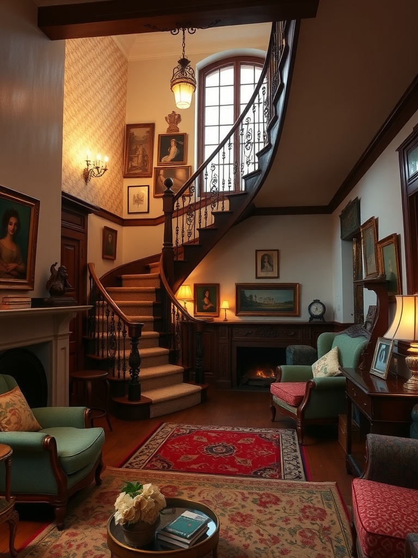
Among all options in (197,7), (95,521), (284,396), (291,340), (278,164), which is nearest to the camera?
(95,521)

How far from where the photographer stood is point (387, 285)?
13.0ft

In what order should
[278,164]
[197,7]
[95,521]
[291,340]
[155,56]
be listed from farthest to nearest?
[155,56] > [291,340] > [278,164] > [197,7] > [95,521]

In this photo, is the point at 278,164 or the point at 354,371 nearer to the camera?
the point at 354,371

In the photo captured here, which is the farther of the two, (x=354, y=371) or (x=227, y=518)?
(x=354, y=371)

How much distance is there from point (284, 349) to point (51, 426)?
482 cm

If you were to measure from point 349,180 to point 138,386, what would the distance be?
393 centimetres

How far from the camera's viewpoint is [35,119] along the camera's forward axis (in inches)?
152

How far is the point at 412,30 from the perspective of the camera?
2.85 meters

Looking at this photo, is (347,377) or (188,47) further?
(188,47)

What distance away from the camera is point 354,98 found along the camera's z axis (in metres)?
3.76

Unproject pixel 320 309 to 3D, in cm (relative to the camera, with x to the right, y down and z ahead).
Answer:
(189, 52, 702)

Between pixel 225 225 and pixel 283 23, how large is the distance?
286cm

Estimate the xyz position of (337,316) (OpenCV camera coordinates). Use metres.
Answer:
(2.14, 0.62, 6.90)

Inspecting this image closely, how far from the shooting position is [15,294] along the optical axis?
11.7 feet

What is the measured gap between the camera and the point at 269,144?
501 cm

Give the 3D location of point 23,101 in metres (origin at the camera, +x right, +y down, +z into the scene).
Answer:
(-1.64, -1.57, 3.67)

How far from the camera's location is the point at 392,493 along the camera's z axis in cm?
207

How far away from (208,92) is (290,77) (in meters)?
5.46

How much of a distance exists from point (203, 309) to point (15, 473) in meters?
4.90

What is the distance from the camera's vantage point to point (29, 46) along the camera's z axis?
3746mm

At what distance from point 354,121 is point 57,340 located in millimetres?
3672

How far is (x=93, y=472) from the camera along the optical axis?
3109mm
